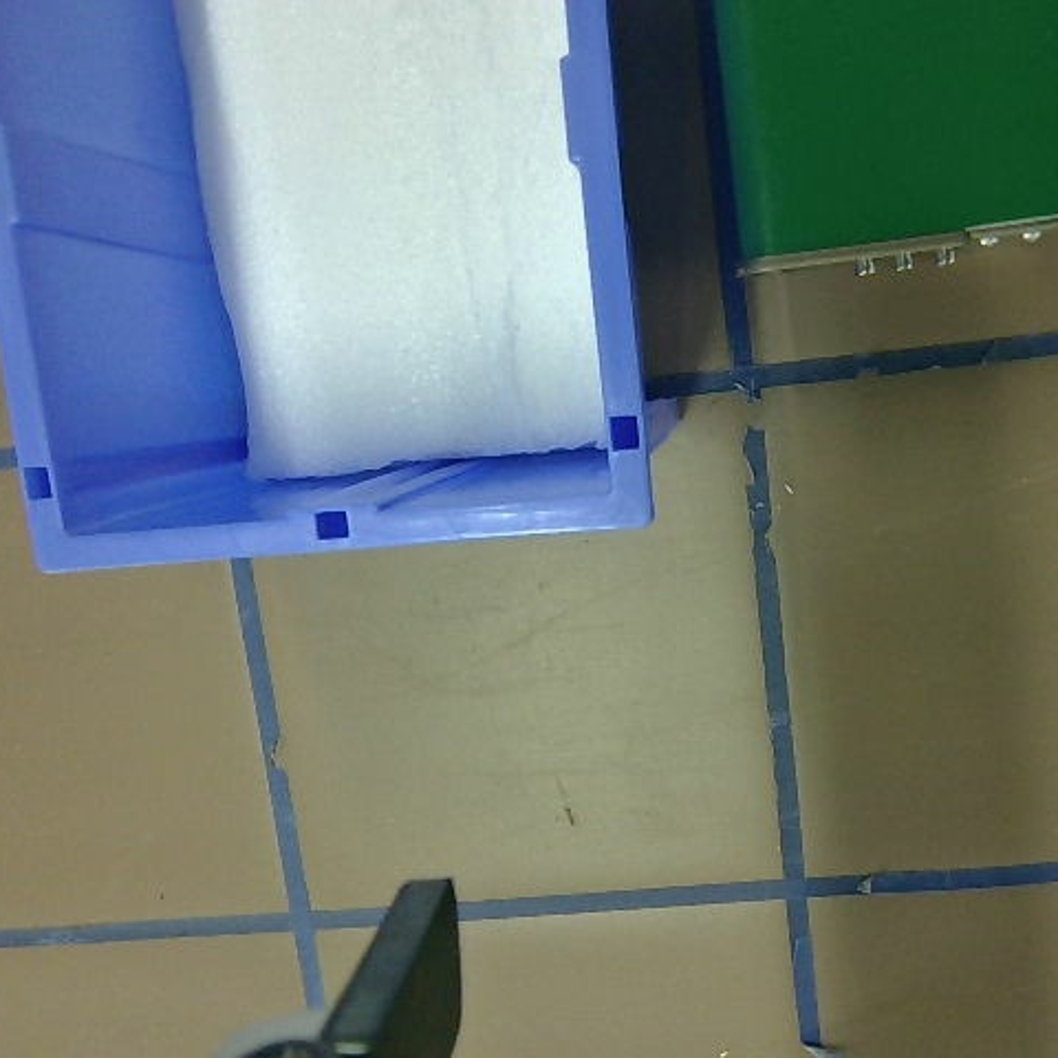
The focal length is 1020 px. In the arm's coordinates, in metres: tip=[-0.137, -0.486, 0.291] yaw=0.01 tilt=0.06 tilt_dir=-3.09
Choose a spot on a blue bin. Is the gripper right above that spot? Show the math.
Blue bin: pixel (106, 298)
Where the gripper would land: (754, 583)
Error right in the picture: about -0.224 m
Error up in the picture: about 0.120 m
Picture right, in the arm's axes = (cos(yaw), sin(yaw)) = (cos(0.01), sin(0.01)) = (1.000, 0.010)
Picture up, in the arm's axes = (-sin(yaw), cos(yaw)) = (-0.010, 1.000)
Move = error right * picture right + error up * picture up = -0.224 * (1.000, 0.010) + 0.120 * (-0.010, 1.000) = (-0.225, 0.118) m
Target = tip + move = (-0.137, -0.486) + (-0.225, 0.118) = (-0.362, -0.368) m
Distance to move = sqrt((-0.225)^2 + 0.118^2) = 0.254 m
Lined up (within 0.02 m)? 0.254 >= 0.02, so no
